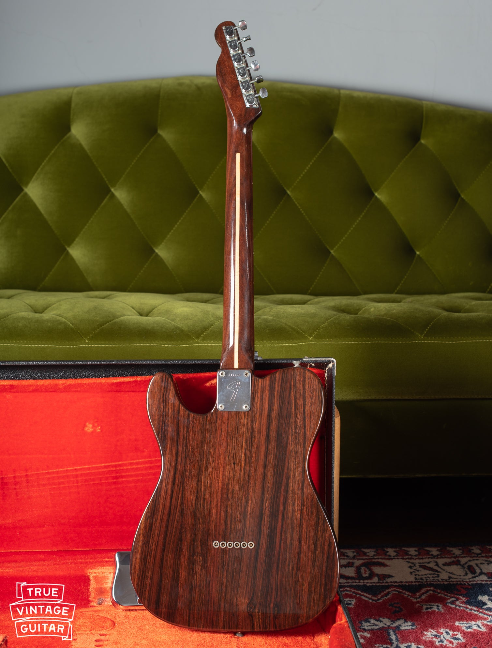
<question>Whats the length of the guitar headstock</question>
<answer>approx. 18 cm</answer>
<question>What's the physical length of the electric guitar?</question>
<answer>approx. 92 cm</answer>
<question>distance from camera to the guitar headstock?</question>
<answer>approx. 126 cm</answer>
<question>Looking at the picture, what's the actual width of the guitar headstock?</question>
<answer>approx. 7 cm</answer>
